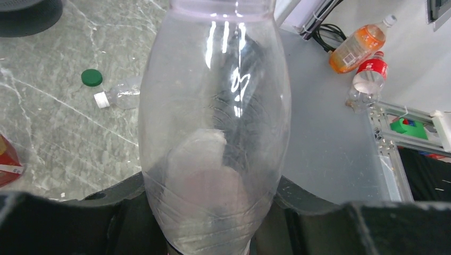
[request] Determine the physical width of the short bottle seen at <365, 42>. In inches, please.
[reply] About 3.3 inches.
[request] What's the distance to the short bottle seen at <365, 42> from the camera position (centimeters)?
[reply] 67.4 centimeters or so.
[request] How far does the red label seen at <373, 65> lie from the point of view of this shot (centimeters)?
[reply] It's about 73.2 centimeters away.
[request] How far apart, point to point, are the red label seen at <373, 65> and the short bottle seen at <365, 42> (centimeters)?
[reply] They're about 9.9 centimeters apart.
